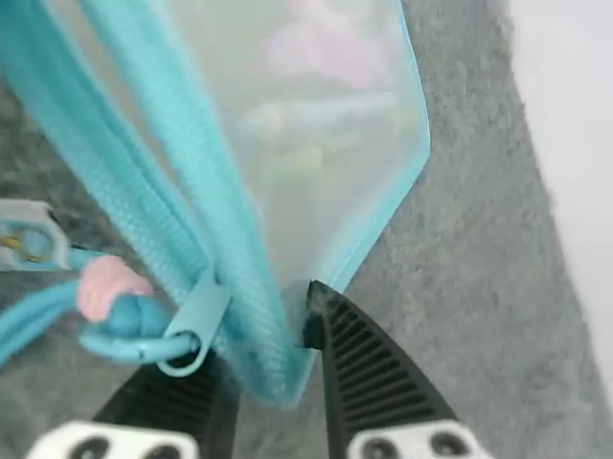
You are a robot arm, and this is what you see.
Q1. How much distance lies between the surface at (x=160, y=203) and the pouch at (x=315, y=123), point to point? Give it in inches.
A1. 3.8

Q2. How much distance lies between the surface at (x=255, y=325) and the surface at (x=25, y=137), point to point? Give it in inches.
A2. 4.6

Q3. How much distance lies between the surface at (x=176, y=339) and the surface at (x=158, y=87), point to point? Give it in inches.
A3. 2.3

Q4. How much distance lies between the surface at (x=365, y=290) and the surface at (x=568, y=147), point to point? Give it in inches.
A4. 6.5

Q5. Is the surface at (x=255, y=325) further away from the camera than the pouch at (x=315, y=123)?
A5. Nope.

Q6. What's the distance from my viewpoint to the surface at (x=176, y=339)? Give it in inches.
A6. 3.8

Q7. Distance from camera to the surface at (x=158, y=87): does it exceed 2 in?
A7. Yep.

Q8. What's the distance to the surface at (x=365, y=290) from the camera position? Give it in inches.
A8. 9.3

